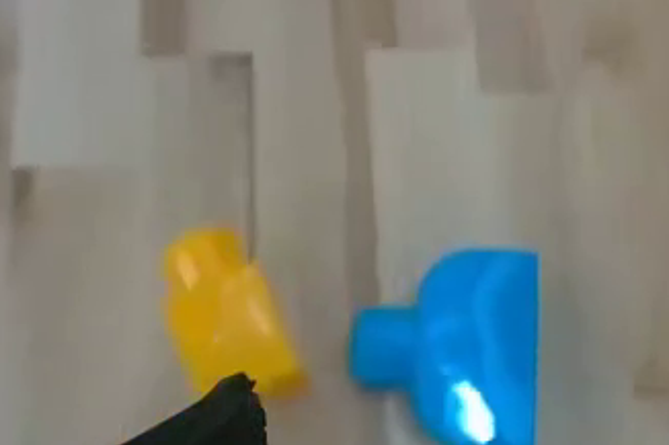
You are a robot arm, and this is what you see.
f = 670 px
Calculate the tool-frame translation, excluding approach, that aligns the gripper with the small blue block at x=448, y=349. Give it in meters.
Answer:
0.002 metres left, 0.032 metres down
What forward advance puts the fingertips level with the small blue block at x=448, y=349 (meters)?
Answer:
about 0.091 metres
